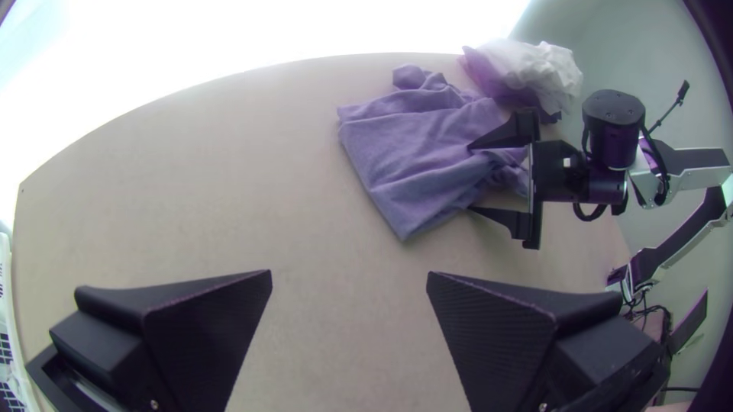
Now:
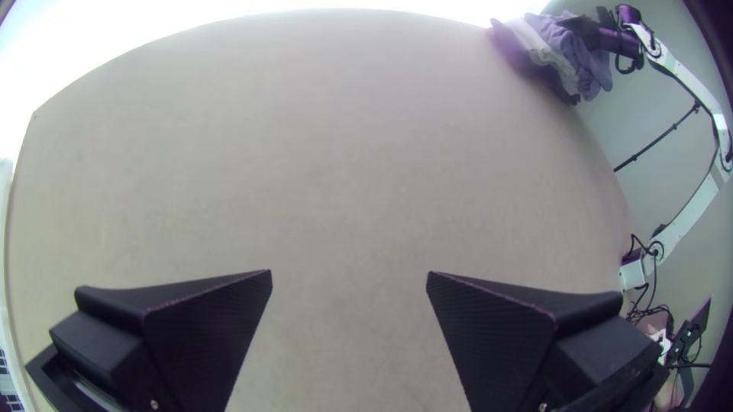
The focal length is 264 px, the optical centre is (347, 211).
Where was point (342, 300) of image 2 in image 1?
[320, 377]
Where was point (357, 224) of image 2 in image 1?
[329, 311]
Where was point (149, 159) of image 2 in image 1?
[137, 256]
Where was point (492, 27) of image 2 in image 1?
[464, 55]
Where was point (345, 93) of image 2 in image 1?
[311, 171]
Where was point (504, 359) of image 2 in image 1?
on the gripper
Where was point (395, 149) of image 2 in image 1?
[363, 229]
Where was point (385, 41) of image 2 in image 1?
[352, 96]
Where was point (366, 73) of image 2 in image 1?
[332, 142]
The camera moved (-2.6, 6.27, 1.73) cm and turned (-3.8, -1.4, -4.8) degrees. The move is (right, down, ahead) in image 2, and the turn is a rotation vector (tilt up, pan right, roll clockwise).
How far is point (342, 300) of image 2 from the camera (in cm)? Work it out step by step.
Same point in image 1: (320, 377)
Lens distortion: too large to triangulate
Depth by eye ~ 18.7 cm
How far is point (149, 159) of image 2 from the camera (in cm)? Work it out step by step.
Same point in image 1: (137, 256)
Lens distortion: too large to triangulate
Depth by eye ~ 19.0 cm
